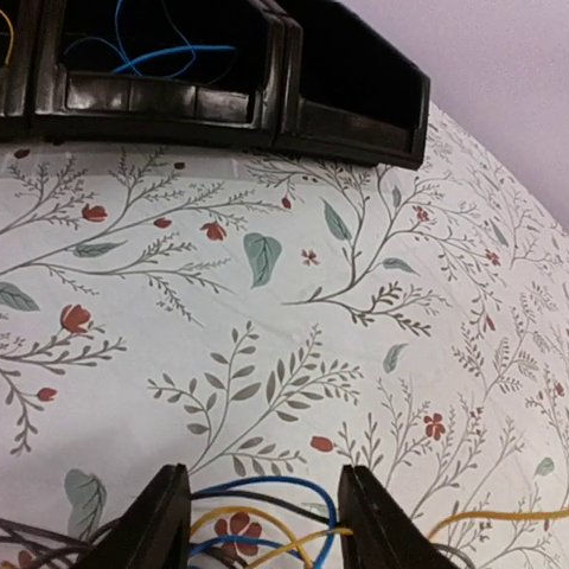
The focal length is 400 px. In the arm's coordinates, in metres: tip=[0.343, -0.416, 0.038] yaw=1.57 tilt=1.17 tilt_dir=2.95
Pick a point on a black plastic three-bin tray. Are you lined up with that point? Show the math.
Black plastic three-bin tray: pixel (311, 83)
Where the gripper would land, going straight down: (225, 499)
Gap right in the image ≈ 0.053 m
Gap up in the image ≈ 0.316 m
Image right, in the arm's axes = (cos(yaw), sin(yaw)) = (cos(1.57), sin(1.57)) = (0.001, 1.000)
Image up, in the arm's axes = (-sin(yaw), cos(yaw)) = (-1.000, 0.001)
Move = gap right · image right + gap up · image up = 0.053 · (0.001, 1.000) + 0.316 · (-1.000, 0.001) = (-0.316, 0.053) m
Goal = tip + move = (0.343, -0.416) + (-0.316, 0.053) = (0.027, -0.363) m
Distance to move = √((-0.316)² + 0.053²) = 0.320 m
Lined up (within 0.02 m)? 0.320 ≥ 0.02, so no
